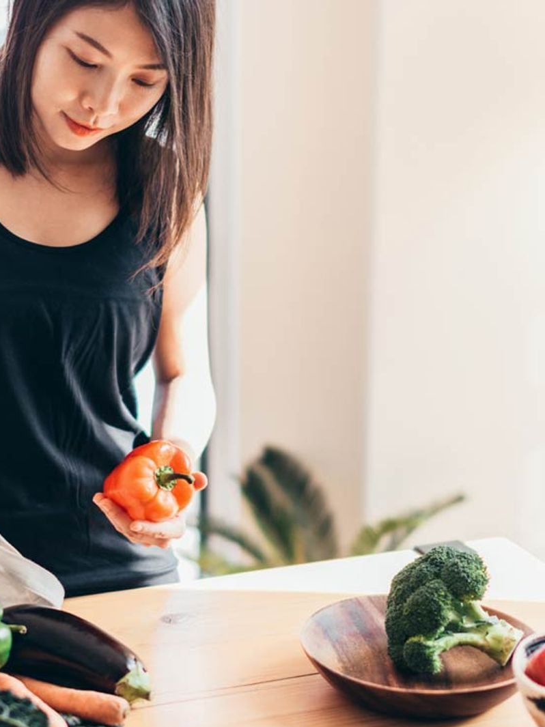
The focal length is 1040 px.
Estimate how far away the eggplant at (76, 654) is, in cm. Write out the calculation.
Endpoints: (10, 648), (150, 681)
Actual span ≈ 15.5 cm
Span in the image = √((150 − 10)² + (681 − 648)²) = 144 px
Distance from the camera = focal length × actual span ÷ span in the image = 1040 × 15.5 ÷ 144 = 111.9 cm
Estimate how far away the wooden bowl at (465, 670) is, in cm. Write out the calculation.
Endpoints: (310, 617), (485, 712)
Actual span ≈ 21.7 cm
Span in the image = √((485 − 310)² + (712 − 617)²) = 199 px
Distance from the camera = focal length × actual span ÷ span in the image = 1040 × 21.7 ÷ 199 = 113.4 cm
